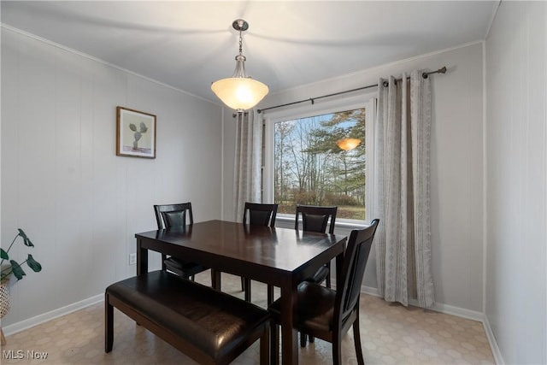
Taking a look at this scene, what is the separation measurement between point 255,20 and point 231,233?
5.64 feet

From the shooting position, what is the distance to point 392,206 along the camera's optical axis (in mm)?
2426

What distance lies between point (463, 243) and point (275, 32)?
8.16 ft

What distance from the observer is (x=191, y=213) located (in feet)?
8.88

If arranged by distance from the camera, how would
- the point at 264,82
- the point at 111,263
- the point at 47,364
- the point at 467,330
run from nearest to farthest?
the point at 47,364 < the point at 467,330 < the point at 111,263 < the point at 264,82

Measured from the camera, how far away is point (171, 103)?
10.5 feet

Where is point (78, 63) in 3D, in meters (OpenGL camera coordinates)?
(-1.89, 1.15, -2.35)

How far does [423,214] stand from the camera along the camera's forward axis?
2.28 meters

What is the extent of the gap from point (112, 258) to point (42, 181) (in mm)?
998

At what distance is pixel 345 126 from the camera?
2979 millimetres

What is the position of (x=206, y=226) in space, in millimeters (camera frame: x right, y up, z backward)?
(-659, -436, -2389)

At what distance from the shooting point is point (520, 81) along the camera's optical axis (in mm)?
1289

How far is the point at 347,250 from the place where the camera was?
1.24m

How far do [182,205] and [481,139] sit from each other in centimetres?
294

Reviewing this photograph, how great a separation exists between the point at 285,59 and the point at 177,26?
1.05 meters

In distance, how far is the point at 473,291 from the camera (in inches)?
85.4

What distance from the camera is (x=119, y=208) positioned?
2670 mm

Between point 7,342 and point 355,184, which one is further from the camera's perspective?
point 355,184

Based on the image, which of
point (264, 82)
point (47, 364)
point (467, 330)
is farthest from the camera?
point (264, 82)

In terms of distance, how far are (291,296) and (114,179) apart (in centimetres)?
237

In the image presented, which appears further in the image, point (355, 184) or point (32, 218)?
point (355, 184)

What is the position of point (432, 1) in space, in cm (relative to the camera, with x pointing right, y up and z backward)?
(109, 125, -168)
